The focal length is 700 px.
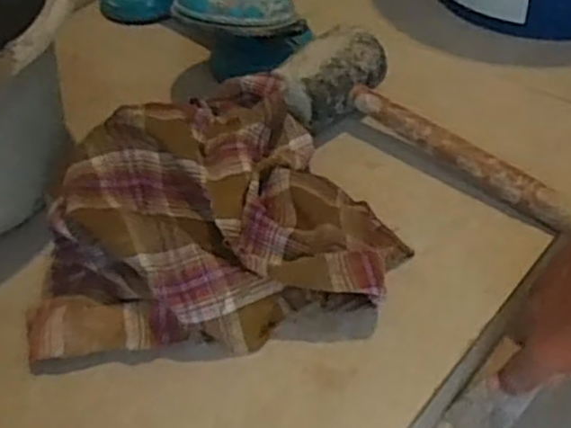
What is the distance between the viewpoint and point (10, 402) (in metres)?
0.459

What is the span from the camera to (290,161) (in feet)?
1.821

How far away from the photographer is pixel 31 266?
1.780ft

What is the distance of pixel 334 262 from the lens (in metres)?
0.454

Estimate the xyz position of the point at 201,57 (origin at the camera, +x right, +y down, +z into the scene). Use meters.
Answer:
(-0.089, -0.167, 0.746)

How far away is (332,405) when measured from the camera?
0.439 meters

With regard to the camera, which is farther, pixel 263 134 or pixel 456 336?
pixel 263 134

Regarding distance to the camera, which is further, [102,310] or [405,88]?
[405,88]

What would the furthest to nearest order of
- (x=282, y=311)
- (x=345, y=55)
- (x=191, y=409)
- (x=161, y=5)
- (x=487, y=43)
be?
1. (x=161, y=5)
2. (x=487, y=43)
3. (x=345, y=55)
4. (x=282, y=311)
5. (x=191, y=409)

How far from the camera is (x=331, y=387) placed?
0.449 m

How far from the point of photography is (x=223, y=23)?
599 millimetres

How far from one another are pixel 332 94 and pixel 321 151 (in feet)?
0.170

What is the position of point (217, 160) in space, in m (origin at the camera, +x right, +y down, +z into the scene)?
(-0.050, -0.039, 0.516)

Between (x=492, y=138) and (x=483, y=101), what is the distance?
0.041m

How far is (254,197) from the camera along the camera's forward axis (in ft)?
1.590

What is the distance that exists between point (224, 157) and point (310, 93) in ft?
0.375

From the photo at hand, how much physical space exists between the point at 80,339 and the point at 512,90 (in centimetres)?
44.6

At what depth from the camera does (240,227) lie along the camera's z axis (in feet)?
1.550

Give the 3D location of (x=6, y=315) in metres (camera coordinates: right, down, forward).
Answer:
(-0.202, 0.073, 0.512)

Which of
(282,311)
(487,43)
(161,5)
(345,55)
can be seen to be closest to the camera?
(282,311)

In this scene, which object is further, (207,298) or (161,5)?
(161,5)

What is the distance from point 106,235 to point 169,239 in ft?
0.137

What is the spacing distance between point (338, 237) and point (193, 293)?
0.104m
